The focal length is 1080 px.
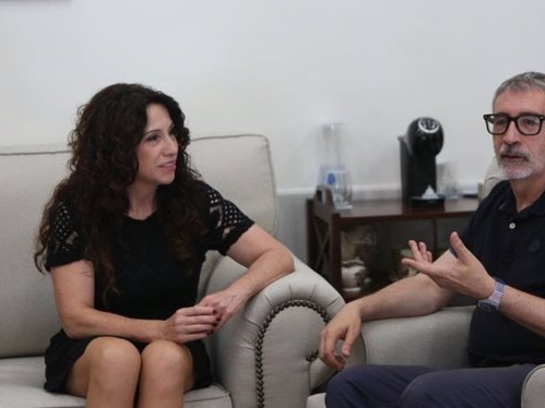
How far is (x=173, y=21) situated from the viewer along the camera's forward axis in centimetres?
344

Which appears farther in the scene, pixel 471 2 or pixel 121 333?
pixel 471 2

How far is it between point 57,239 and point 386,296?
80 cm

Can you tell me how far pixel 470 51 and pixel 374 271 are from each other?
0.82 m

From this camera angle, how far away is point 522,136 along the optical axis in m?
2.39

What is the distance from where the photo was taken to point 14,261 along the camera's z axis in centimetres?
293

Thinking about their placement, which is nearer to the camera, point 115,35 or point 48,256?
point 48,256

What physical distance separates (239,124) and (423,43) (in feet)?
2.22

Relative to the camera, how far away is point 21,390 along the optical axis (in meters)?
2.57

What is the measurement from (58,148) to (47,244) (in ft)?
1.67

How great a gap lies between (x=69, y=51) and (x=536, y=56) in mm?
1564

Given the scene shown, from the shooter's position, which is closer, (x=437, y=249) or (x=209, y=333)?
(x=209, y=333)

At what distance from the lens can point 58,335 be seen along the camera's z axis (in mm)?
2690

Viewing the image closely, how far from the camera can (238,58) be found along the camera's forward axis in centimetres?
349

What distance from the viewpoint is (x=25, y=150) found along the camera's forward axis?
120 inches

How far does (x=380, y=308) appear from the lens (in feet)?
8.16

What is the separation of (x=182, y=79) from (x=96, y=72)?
0.89 ft

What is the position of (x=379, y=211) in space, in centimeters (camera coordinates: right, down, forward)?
(33, 2, 330)

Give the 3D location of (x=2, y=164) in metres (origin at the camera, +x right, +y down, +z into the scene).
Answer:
(-0.74, -0.11, 2.98)

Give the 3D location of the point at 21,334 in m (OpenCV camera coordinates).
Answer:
(-0.67, 0.35, 2.92)

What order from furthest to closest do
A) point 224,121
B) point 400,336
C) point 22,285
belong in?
1. point 224,121
2. point 22,285
3. point 400,336

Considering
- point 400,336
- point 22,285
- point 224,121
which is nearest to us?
point 400,336

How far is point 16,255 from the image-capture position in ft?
9.63
